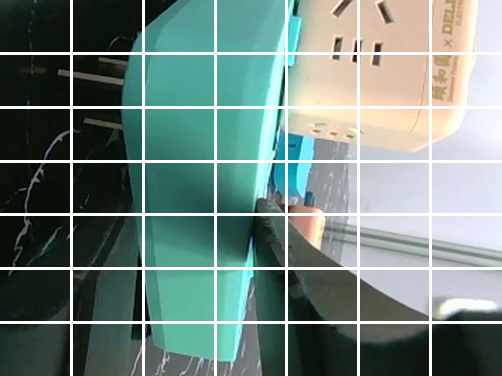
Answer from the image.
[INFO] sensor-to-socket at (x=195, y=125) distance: 112 mm
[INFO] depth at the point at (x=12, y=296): 79 mm
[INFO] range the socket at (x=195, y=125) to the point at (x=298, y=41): 74 mm
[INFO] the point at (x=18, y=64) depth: 111 mm
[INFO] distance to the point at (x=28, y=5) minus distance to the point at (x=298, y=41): -62 mm
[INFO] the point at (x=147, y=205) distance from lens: 133 mm
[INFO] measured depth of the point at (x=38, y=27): 115 mm
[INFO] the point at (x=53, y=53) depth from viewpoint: 122 mm
